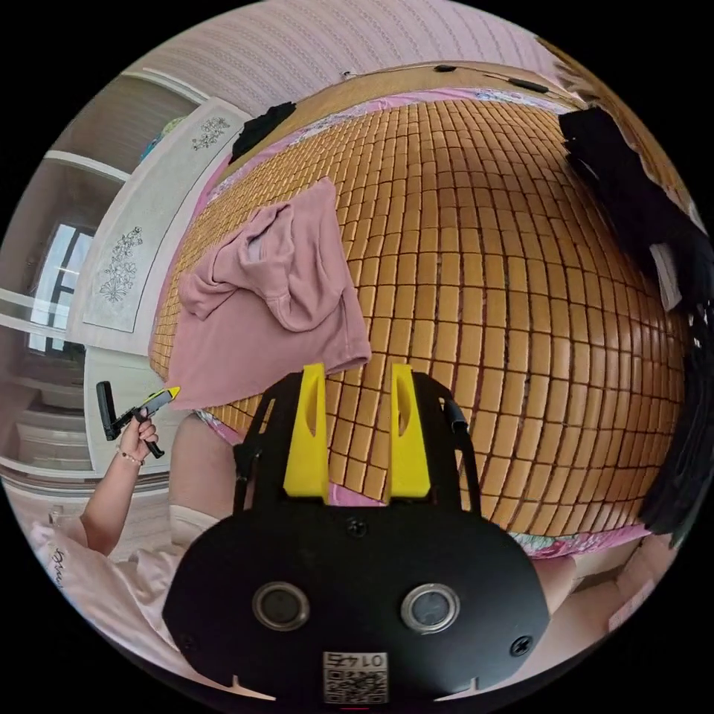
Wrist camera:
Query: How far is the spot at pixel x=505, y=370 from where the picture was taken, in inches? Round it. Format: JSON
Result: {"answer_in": 7}
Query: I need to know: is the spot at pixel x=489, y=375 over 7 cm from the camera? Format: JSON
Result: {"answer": true}
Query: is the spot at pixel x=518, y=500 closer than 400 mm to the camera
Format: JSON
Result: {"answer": true}
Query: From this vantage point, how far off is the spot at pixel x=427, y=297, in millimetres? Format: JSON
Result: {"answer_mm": 208}
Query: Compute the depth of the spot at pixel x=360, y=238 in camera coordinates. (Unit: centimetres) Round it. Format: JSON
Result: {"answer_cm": 26}
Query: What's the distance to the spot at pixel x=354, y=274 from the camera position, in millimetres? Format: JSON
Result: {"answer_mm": 253}
